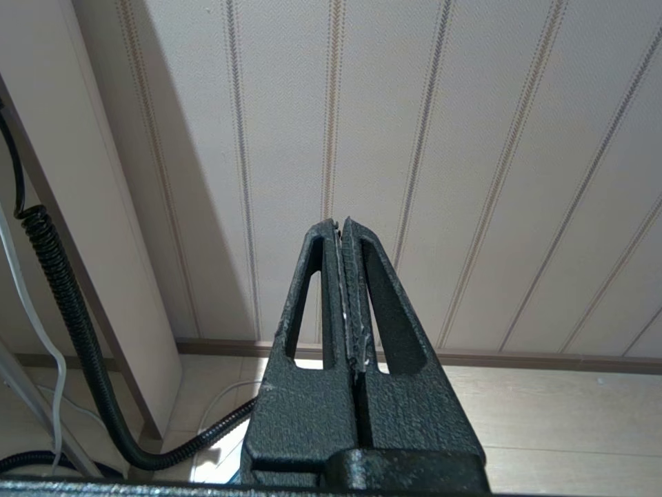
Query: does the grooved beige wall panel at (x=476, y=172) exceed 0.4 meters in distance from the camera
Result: Yes.
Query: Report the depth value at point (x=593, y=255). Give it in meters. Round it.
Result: 0.75 meters.
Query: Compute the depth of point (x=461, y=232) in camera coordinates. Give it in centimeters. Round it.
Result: 72 centimeters.
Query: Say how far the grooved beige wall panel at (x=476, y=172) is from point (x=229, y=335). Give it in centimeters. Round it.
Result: 57 centimeters.
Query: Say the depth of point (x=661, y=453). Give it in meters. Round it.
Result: 0.82 meters.
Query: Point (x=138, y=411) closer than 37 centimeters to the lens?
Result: No.
